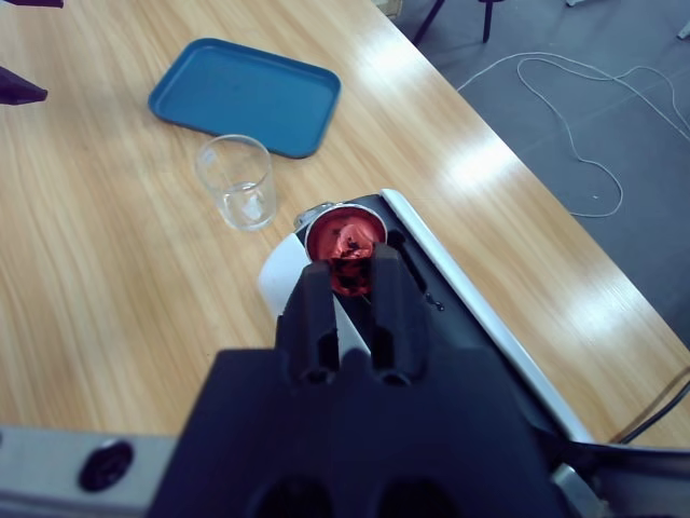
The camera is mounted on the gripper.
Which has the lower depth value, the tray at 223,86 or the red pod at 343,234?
red pod
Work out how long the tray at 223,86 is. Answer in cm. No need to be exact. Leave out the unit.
24
